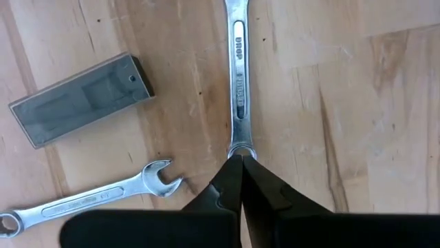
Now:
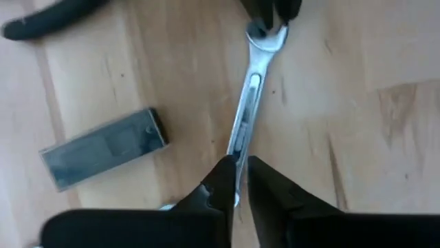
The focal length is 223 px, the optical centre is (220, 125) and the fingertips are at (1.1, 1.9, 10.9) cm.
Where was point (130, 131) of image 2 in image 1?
[110, 80]
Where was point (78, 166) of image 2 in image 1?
[54, 120]
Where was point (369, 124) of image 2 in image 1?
[360, 74]
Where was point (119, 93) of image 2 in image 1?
[96, 39]
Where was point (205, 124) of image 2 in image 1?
[192, 74]
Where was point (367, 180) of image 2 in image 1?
[356, 132]
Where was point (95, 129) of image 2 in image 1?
[70, 78]
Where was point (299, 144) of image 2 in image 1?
[291, 96]
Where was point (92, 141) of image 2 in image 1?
[68, 92]
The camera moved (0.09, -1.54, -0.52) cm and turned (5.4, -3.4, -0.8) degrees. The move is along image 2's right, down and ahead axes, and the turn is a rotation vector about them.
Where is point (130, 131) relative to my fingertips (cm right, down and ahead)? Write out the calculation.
In image 1: (110, 80)
Lens distortion: small
With the camera's turn undone = (110, 80) rotated by (-5.4, 3.4, 0.8) degrees = (128, 101)
Shift in y = 101 - 131 = -30 px
Pixels from centre = 101 - 125 = -24 px
Depth = (focal length × move down - pixels from centre × move ahead) / shift = (223 × (-1.54) - (-24) × (-0.52)) / (-30) = (-343.42 - 12.48) / (-30) = -355.9 / (-30) = 11.9 cm
Right of the camera = (x - centre x) × depth / focal length = (130 - 220) × 11.9 / 223 = -4.8 cm
Down from the camera = (y - centre y) × depth / focal length = (131 - 125) × 11.9 / 223 = 0.3 cm
Offset = (right, down, depth) - fingertips = (-4.8, 0.3, 11.9) - (1.1, 1.9, 10.9) = (-5.9, -1.6, 1.0) cm
Between the fingers? no
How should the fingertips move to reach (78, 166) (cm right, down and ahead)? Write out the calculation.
In image 1: (54, 120)
Lens distortion: small
With the camera's turn undone = (54, 120) rotated by (-5.4, 3.4, 0.8) degrees = (73, 139)
Shift in y = 139 - 166 = -27 px
Pixels from centre = 139 - 125 = 14 px
Depth = (focal length × move down - pixels from centre × move ahead) / shift = (223 × (-1.54) - 14 × (-0.52)) / (-27) = (-343.42 - (-7.28)) / (-27) = -336.14 / (-27) = 12.4 cm
Right of the camera = (x - centre x) × depth / focal length = (78 - 220) × 12.4 / 223 = -7.9 cm
Down from the camera = (y - centre y) × depth / focal length = (166 - 125) × 12.4 / 223 = 2.3 cm
Offset = (right, down, depth) - fingertips = (-7.9, 2.3, 12.4) - (1.1, 1.9, 10.9) = (-9.0, 0.4, 1.5) cm
Between the fingers? no
